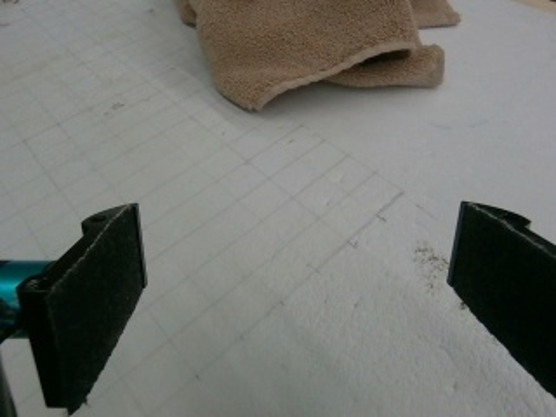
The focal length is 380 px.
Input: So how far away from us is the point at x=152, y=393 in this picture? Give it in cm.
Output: About 14.6 cm.
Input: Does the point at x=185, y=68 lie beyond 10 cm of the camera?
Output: Yes
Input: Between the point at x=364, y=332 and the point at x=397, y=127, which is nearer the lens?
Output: Pretty sure it's the point at x=364, y=332.
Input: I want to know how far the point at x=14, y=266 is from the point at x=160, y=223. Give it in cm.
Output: Best guess: 12.6 cm.
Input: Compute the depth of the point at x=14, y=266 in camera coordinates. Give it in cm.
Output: It's 7.1 cm away.
